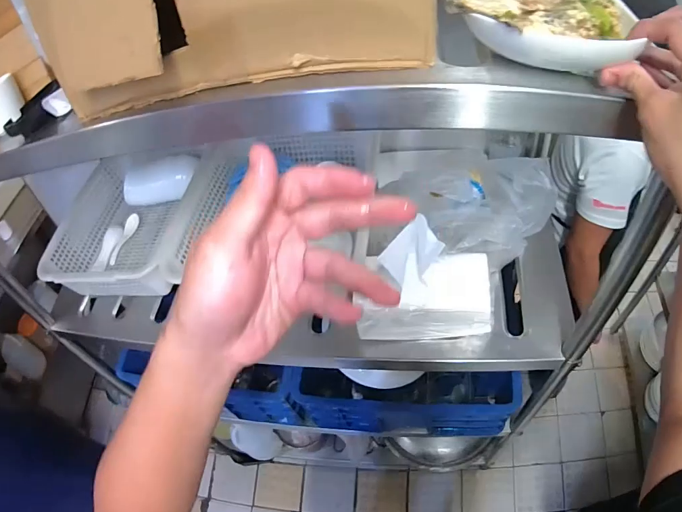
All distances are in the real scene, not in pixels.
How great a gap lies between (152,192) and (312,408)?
62.8 cm

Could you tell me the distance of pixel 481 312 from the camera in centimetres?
58.3

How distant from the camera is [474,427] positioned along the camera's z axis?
35.52 inches

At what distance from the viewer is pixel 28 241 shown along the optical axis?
1489 mm

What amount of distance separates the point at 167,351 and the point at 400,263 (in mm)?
375

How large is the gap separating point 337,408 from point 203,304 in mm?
759

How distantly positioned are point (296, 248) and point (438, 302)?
36.8 centimetres

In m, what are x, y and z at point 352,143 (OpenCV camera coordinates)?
(0.023, -0.243, 0.882)

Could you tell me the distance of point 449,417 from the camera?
861 millimetres

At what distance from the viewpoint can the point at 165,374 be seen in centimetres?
23.5

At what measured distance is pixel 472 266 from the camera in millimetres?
606

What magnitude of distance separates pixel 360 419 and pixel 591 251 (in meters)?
0.64

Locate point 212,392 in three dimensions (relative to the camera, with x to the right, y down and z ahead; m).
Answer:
(-0.084, 0.087, 0.251)

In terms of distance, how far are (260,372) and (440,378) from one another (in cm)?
43.9

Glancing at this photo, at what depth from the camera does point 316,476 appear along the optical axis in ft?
4.81

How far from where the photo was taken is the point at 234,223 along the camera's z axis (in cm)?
20.5

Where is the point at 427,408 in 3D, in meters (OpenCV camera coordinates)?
(0.184, 0.331, 0.850)

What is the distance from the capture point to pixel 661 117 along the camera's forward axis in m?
0.20
